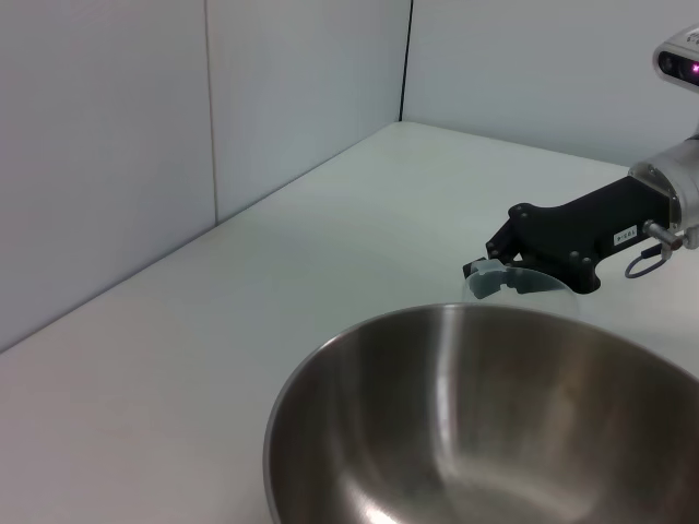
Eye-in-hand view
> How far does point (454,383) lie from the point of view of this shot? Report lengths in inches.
Around 14.6 in.
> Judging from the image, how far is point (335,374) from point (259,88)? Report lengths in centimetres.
36.4 cm or so.
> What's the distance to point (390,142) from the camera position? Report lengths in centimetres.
85.4 cm or so.
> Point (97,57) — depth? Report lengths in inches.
Close to 17.9 in.
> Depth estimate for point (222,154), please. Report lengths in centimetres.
60.5 cm, roughly.
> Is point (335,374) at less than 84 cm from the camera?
Yep
